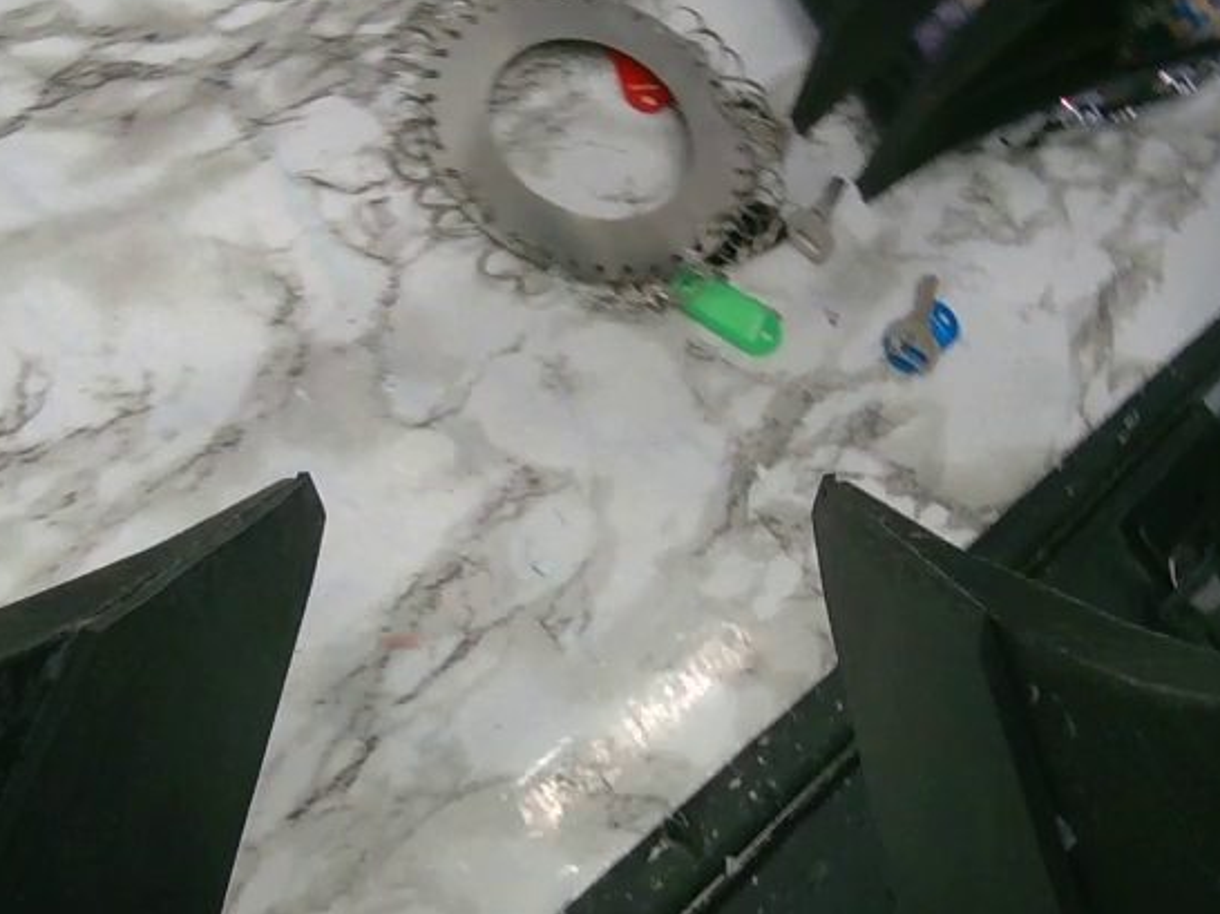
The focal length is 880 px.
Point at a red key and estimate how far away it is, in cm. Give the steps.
Location: (649, 97)
Endpoints: (613, 60), (662, 109)
Size in pixels = √((662 - 613)² + (109 - 60)²) = 69 px
True size ≈ 3.0 cm
Depth = focal length × true size / size in pixels = 880 × 3.0 / 69 = 38.3 cm
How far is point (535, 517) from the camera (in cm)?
29.2
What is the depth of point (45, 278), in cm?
26.3
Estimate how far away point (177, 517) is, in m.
0.253
